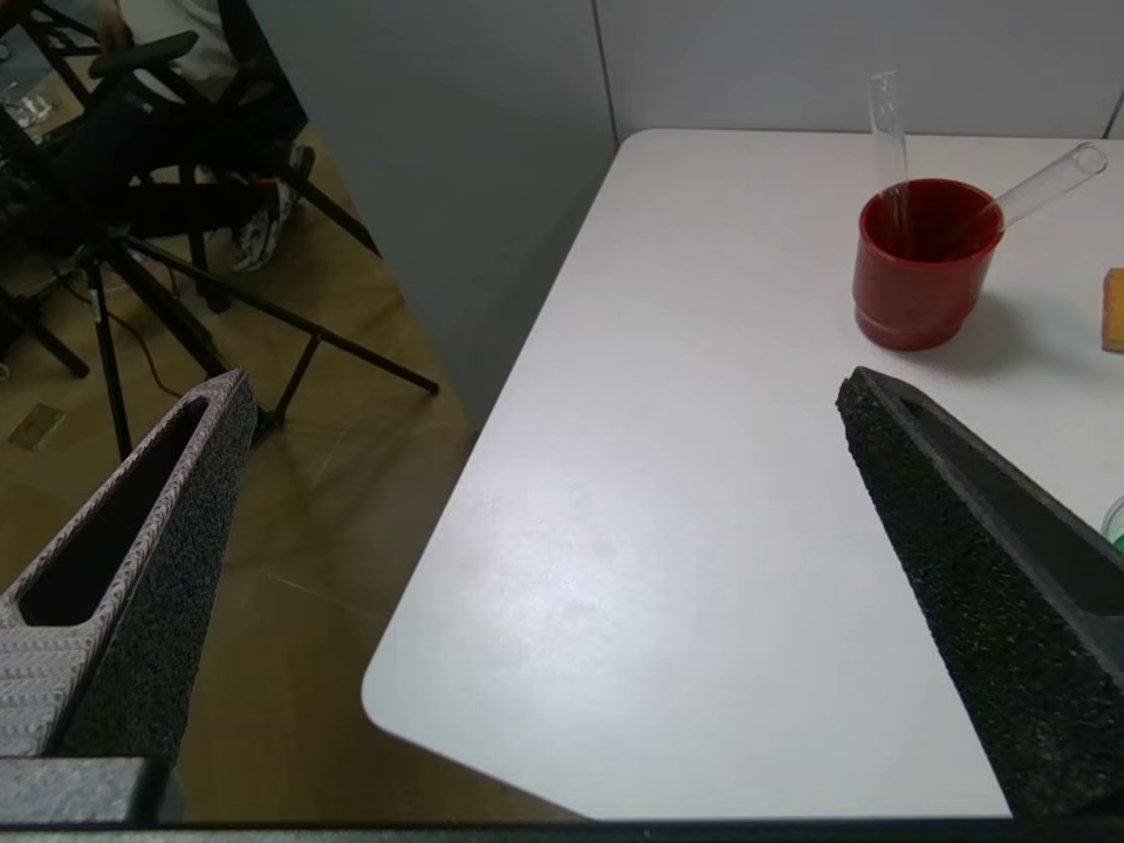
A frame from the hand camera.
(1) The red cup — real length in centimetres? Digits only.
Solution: 11.3
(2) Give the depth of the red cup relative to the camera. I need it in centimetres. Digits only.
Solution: 46.7
